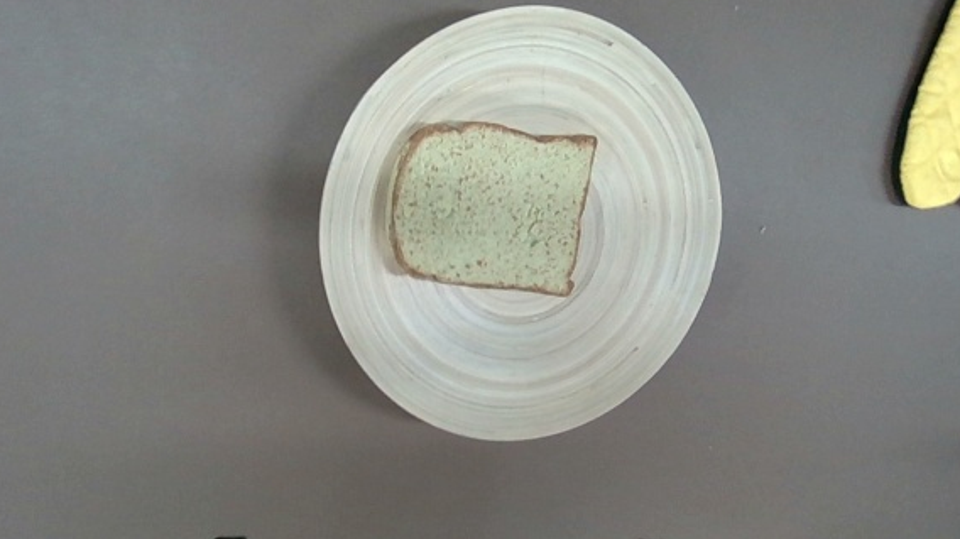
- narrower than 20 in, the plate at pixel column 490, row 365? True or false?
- True
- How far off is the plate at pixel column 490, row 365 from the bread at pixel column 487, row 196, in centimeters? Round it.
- 13 cm
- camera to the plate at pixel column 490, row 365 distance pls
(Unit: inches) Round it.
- 19 in
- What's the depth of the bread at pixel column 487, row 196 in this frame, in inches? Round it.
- 17 in
